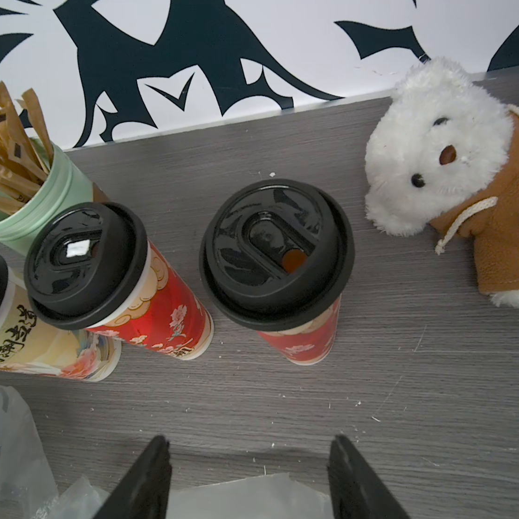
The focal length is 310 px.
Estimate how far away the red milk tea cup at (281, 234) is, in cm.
16.0
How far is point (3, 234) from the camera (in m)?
0.291
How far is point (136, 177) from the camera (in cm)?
50.7
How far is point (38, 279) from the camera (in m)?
0.202
